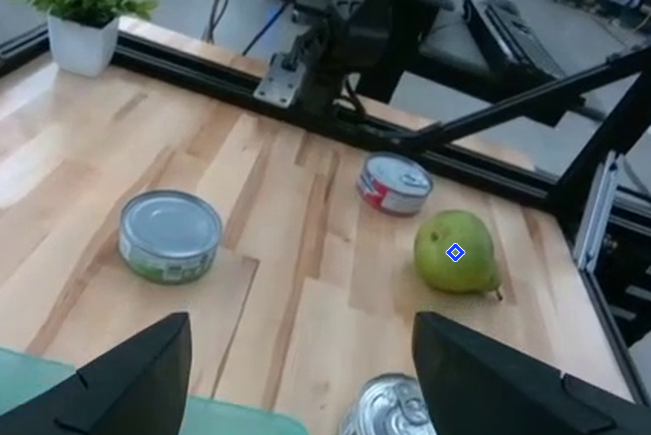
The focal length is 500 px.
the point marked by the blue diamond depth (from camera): 45.6 centimetres
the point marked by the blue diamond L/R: right
